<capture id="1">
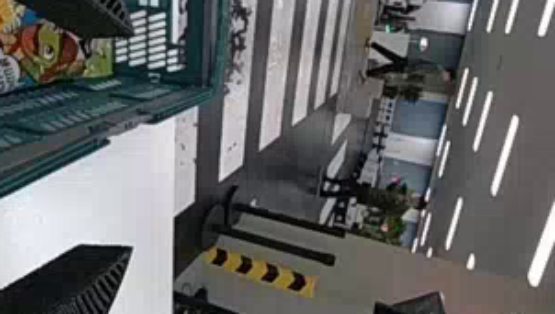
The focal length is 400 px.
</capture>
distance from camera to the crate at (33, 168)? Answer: 25 cm
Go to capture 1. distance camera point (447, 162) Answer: 1162 cm
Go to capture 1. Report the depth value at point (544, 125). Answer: 463 cm
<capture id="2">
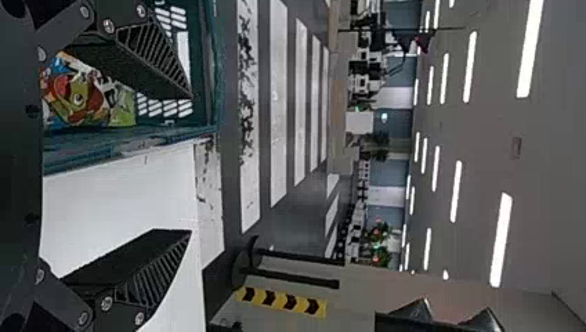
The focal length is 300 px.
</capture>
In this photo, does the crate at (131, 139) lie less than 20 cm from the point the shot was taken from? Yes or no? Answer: no
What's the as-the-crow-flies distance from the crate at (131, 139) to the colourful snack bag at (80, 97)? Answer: 10 cm
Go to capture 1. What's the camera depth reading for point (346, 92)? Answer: 673 cm
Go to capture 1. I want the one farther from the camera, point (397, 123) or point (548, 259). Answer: point (397, 123)
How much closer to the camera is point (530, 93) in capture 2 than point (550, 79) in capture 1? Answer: 149 cm
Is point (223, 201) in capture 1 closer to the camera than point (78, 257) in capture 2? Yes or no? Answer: no
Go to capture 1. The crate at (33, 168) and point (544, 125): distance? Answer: 548 cm
